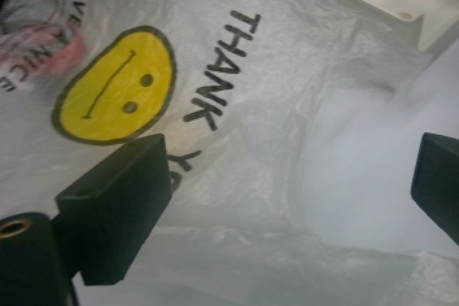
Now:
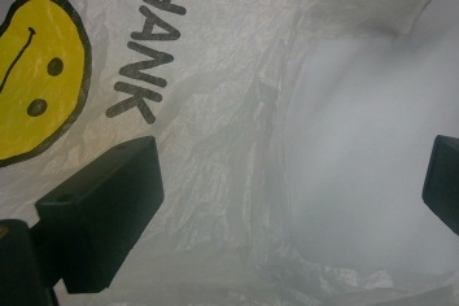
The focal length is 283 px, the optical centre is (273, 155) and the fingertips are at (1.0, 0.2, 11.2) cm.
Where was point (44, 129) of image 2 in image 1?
[135, 123]
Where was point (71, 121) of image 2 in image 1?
[155, 120]
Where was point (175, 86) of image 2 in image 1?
[233, 106]
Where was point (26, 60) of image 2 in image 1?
[125, 72]
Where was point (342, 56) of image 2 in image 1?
[352, 102]
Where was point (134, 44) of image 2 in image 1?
[208, 73]
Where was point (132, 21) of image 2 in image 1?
[209, 56]
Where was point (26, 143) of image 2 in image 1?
[121, 131]
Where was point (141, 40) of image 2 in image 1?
[213, 71]
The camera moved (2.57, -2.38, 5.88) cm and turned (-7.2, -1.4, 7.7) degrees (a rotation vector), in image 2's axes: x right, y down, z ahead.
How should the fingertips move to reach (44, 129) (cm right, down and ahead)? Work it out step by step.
Match in image 1: (135, 123)
Lens distortion: small
Without the rotation = (135, 123) rotated by (7.2, 1.4, -7.7) degrees = (136, 106)
Disparity in x = 136 - 44 = 92 px
Pixels from centre = 136 - 273 = -137 px
Depth = (focal length × move right - pixels from centre × move ahead) / disparity = (283 × 2.57 - (-137) × 5.88) / 92 = (727.31 - (-805.56)) / 92 = 1532.87 / 92 = 16.7 cm
Right of the camera ≈ -13.7 cm
Down from the camera ≈ -1.6 cm
From the fingertips = (right, down, depth) - fingertips = (-13.7, -1.6, 16.7) - (1.0, 0.2, 11.2) = (-14.7, -1.8, 5.5) cm
Between the fingers? no
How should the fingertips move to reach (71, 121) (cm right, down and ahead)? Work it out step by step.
Match in image 1: (155, 120)
Lens distortion: small
Without the rotation = (155, 120) rotated by (7.2, 1.4, -7.7) degrees = (155, 100)
Disparity in x = 155 - 71 = 84 px
Pixels from centre = 155 - 273 = -118 px
Depth = (focal length × move right - pixels from centre × move ahead) / disparity = (283 × 2.57 - (-118) × 5.88) / 84 = (727.31 - (-693.84)) / 84 = 1421.15 / 84 = 16.9 cm
Right of the camera ≈ -12.2 cm
Down from the camera ≈ -2.1 cm
From the fingertips = (right, down, depth) - fingertips = (-12.2, -2.1, 16.9) - (1.0, 0.2, 11.2) = (-13.2, -2.3, 5.7) cm
Between the fingers? no
